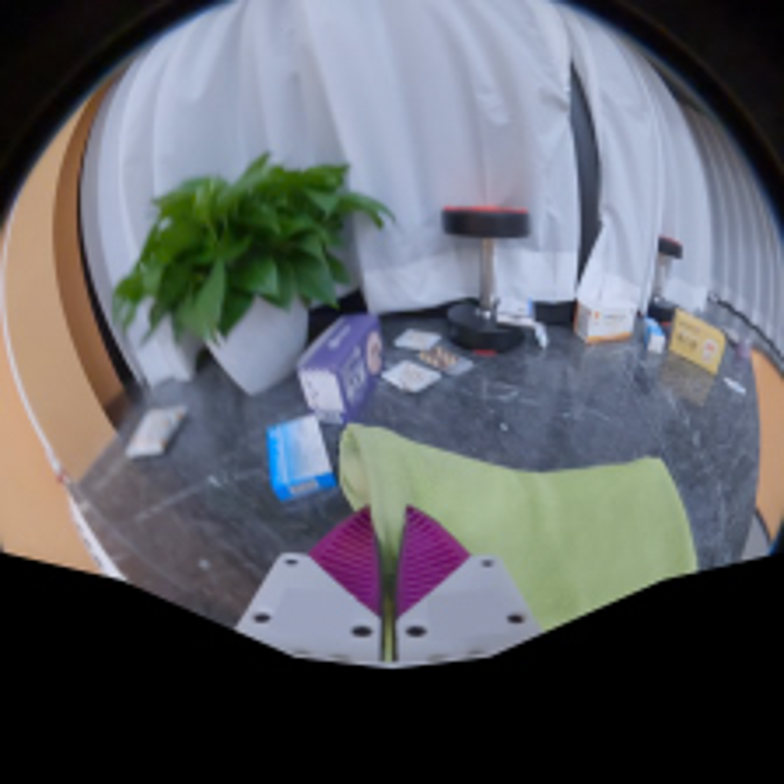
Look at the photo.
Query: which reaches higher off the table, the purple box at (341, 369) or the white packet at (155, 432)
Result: The purple box is taller.
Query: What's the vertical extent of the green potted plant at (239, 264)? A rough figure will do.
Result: It's 35 cm tall.
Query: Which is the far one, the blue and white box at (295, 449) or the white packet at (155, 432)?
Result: The white packet sits farther back.
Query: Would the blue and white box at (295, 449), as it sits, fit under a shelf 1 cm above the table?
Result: no
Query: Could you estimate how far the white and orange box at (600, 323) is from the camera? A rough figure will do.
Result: Somewhere near 53 cm.
